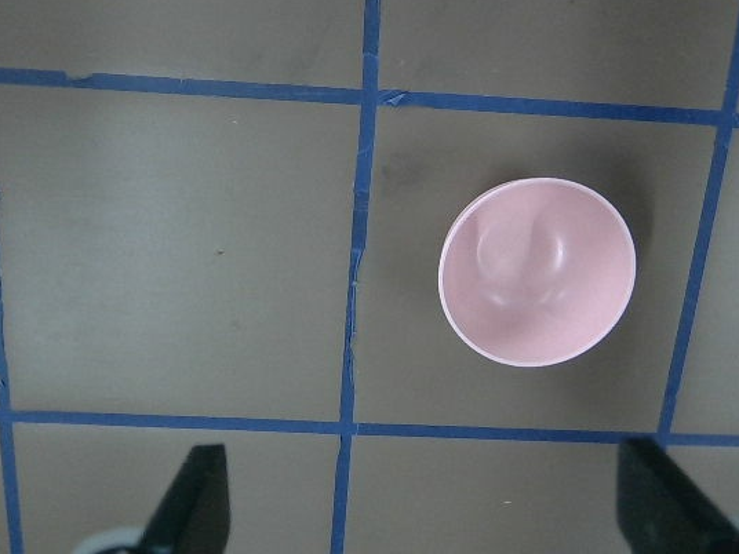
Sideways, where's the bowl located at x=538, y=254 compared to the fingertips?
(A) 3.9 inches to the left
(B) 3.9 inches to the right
B
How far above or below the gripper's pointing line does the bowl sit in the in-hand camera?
0.4 inches up
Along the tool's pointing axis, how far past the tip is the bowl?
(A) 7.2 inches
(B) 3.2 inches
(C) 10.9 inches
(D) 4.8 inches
C
